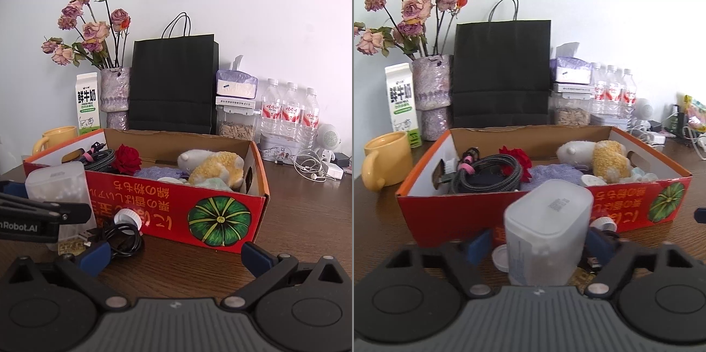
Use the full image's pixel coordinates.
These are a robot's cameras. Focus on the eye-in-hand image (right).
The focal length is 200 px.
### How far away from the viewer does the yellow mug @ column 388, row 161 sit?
Depth: 282 mm.

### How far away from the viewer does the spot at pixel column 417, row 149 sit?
Depth: 469 mm.

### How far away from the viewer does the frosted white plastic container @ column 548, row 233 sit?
Depth: 103 mm.

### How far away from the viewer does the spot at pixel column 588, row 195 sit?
Depth: 133 mm.

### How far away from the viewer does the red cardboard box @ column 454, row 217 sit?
Depth: 161 mm.

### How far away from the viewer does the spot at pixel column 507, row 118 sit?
Depth: 516 mm.

